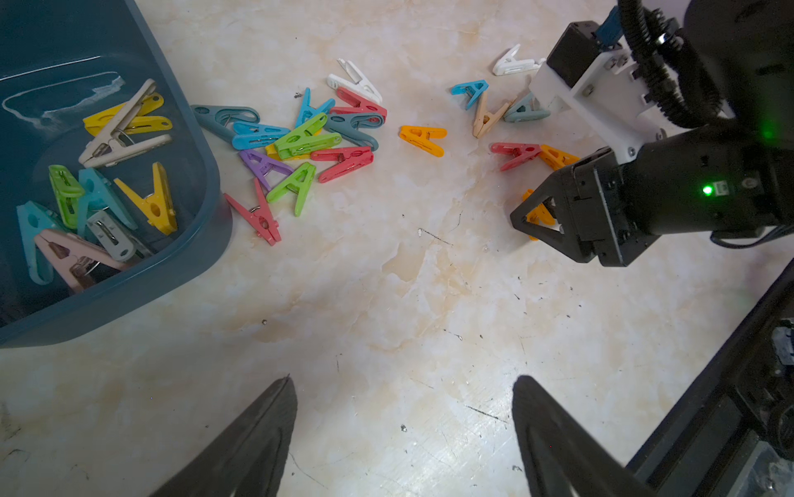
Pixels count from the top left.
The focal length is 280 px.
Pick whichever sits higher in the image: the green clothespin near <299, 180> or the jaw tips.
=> the green clothespin near <299, 180>
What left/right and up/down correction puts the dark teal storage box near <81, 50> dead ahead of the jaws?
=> left by 10.7 inches; up by 4.6 inches
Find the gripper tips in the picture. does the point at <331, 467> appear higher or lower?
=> lower
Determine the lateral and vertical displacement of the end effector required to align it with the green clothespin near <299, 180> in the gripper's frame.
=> left by 3.5 inches; up by 0.8 inches
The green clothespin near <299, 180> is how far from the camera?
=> about 9.8 inches
